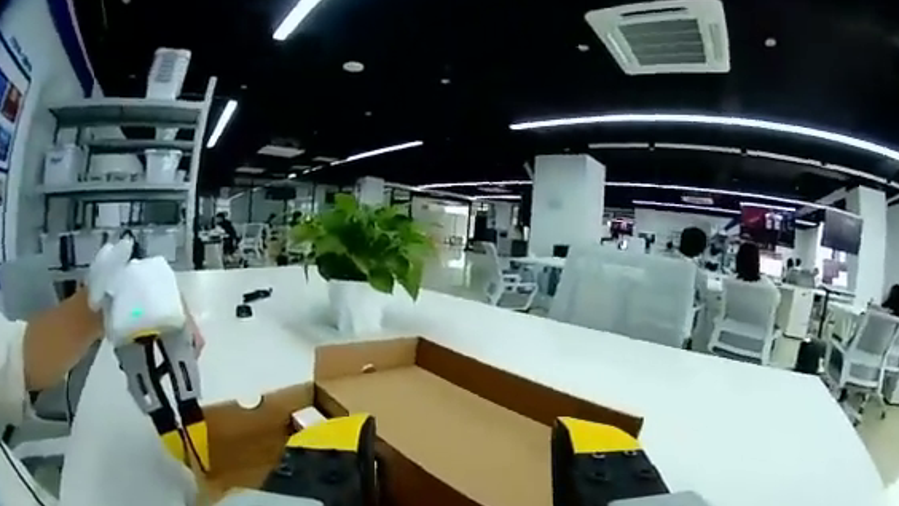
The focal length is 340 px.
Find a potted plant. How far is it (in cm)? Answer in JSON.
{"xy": [367, 251], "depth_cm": 72.6}
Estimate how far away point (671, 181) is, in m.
4.203
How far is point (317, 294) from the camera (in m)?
1.128
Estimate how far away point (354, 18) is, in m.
2.055
